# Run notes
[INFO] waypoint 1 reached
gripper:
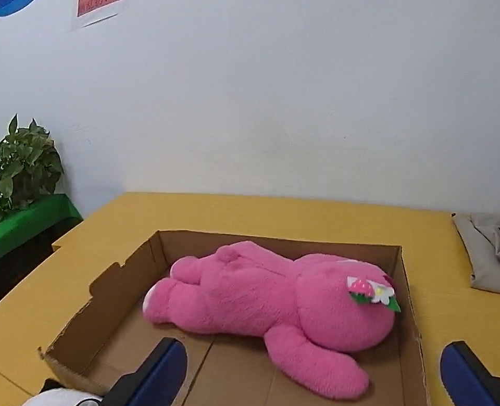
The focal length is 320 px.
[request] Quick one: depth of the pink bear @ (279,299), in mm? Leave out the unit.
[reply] 393
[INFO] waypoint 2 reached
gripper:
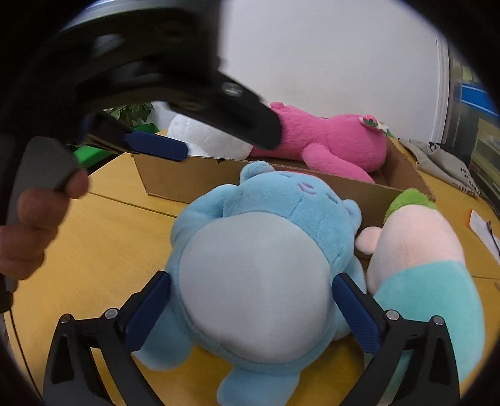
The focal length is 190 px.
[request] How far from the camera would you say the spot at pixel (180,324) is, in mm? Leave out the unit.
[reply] 95
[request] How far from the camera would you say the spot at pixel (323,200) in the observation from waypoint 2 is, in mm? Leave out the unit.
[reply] 132
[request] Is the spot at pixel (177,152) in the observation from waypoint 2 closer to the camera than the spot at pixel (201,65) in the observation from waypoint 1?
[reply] yes
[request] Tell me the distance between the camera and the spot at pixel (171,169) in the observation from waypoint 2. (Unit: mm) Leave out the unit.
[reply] 256
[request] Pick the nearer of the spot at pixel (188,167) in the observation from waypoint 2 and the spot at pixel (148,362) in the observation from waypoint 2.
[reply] spot at pixel (148,362) in the observation from waypoint 2
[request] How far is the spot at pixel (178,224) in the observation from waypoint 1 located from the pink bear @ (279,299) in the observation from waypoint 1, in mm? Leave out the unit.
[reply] 520
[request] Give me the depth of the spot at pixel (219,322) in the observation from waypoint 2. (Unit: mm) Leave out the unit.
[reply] 87
